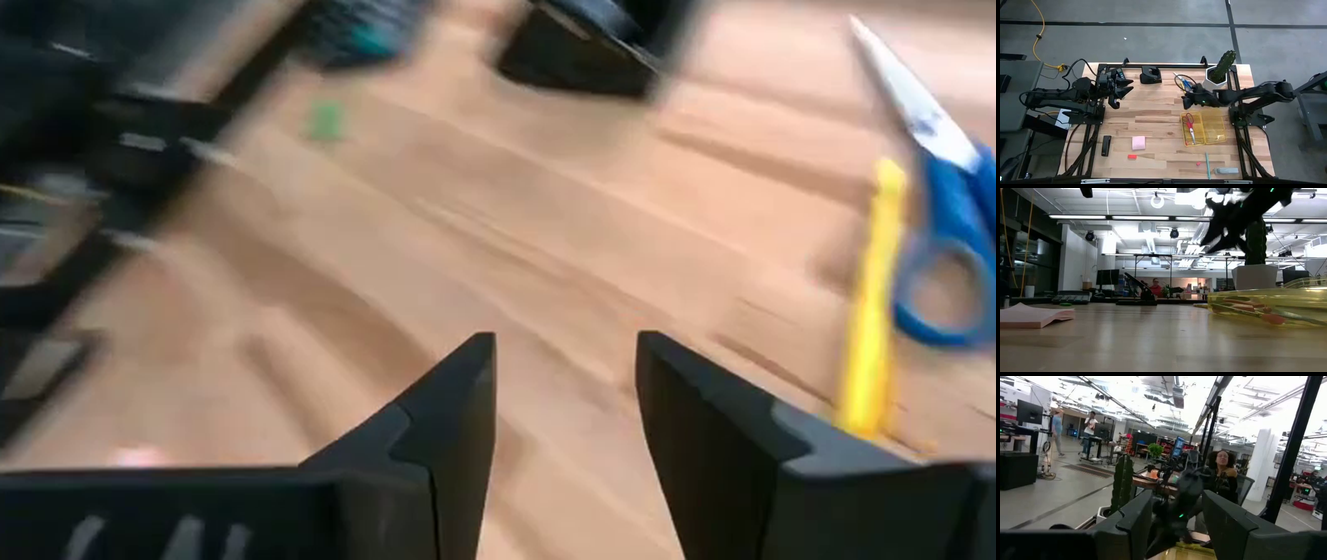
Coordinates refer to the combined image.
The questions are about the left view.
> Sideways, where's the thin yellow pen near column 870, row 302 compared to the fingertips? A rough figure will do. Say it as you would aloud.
Fourteen centimetres right.
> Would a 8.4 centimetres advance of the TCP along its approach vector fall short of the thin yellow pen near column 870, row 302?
Yes.
